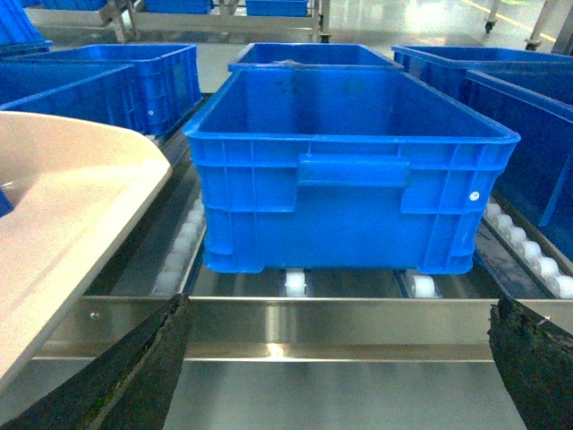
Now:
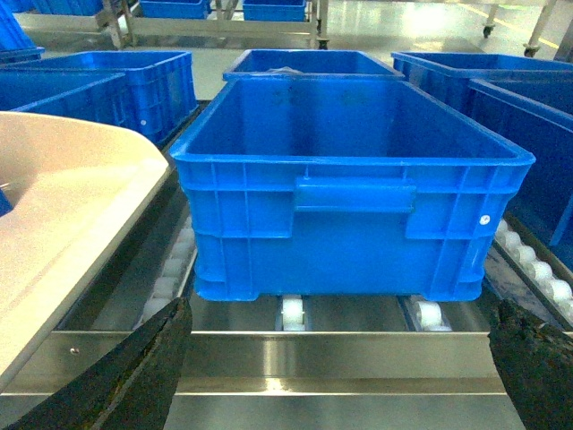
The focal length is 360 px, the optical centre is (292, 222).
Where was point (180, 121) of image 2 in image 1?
[185, 112]
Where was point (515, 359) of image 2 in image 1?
on the gripper
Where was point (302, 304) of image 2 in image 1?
[304, 276]
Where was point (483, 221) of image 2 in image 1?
[472, 197]
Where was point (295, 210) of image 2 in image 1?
[299, 184]
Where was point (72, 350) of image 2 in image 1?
[92, 315]
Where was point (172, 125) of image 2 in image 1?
[178, 116]
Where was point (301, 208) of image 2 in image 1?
[304, 182]
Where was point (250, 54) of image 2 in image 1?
[253, 47]
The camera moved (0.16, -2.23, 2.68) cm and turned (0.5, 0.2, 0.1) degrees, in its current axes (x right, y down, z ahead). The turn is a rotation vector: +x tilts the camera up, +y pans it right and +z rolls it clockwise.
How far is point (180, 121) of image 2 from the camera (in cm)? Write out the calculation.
In image 1: (185, 112)
Lens distortion: small
Without the rotation = (185, 112) rotated by (-0.5, -0.2, -0.1) degrees = (184, 116)
Disparity in y = 116 − 121 = -5 px, too small to triangulate
Depth by eye ≈ 94.9 cm
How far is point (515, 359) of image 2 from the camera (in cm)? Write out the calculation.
In image 1: it moves with the camera, so can't triangulate
Depth by eye ≈ 8.4 cm
